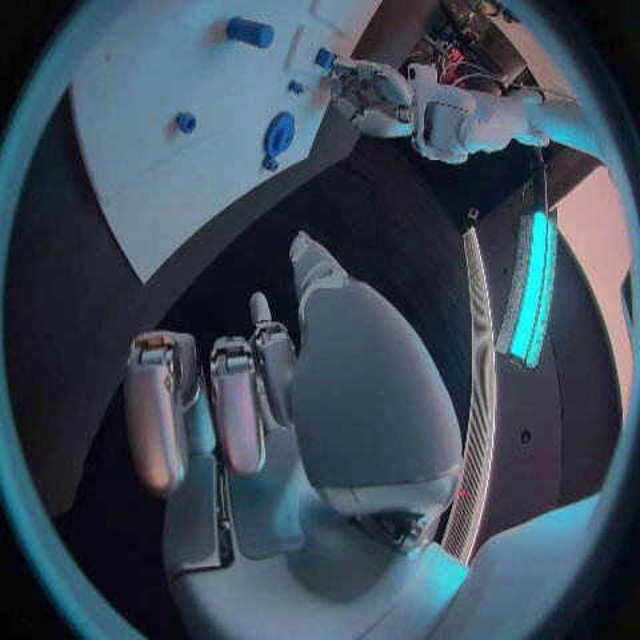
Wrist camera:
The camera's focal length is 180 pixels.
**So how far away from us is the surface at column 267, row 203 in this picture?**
361 millimetres

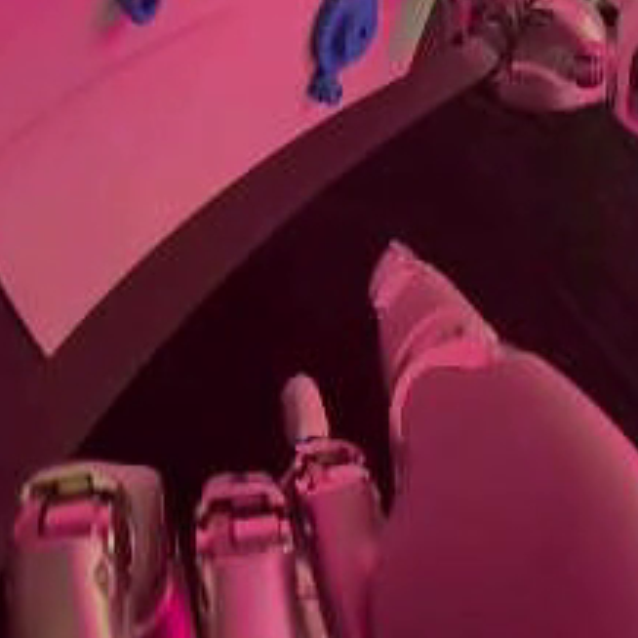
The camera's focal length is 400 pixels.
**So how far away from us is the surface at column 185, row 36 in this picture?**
180 millimetres

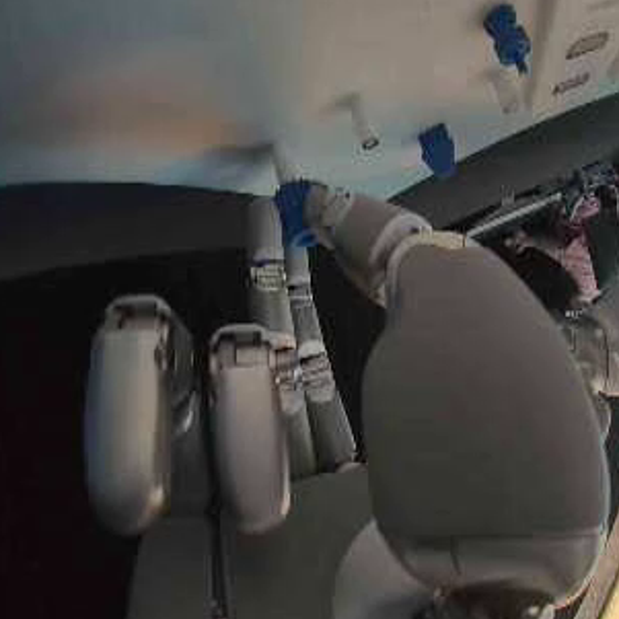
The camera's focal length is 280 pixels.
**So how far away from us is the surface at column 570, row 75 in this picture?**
84 millimetres

